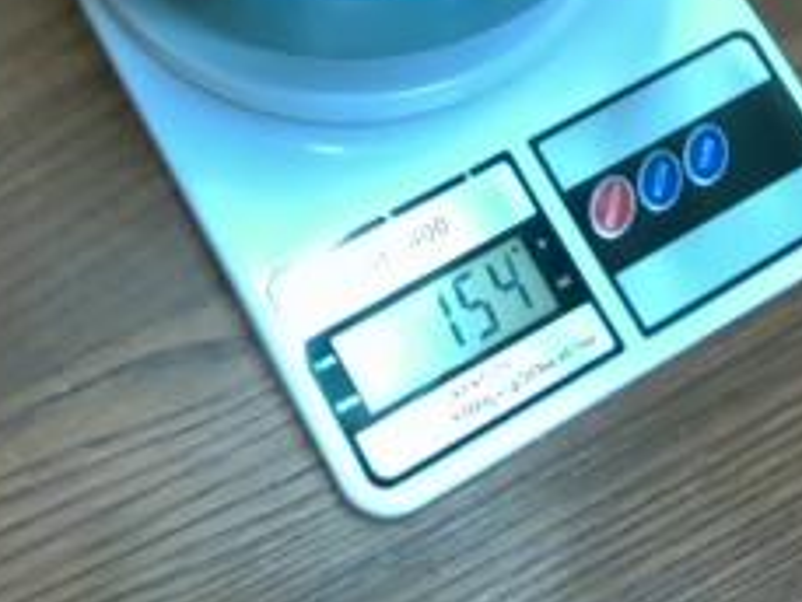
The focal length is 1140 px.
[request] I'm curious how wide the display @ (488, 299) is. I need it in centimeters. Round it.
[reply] Roughly 2 centimeters.
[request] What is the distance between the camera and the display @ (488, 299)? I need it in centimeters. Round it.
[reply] 27 centimeters, roughly.
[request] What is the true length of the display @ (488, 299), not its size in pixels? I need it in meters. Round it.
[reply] I'd guess 0.05 meters.
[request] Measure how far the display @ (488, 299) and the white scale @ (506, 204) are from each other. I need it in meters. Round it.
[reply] Roughly 0.02 meters.
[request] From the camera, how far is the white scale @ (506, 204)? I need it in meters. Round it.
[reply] About 0.28 meters from the camera.
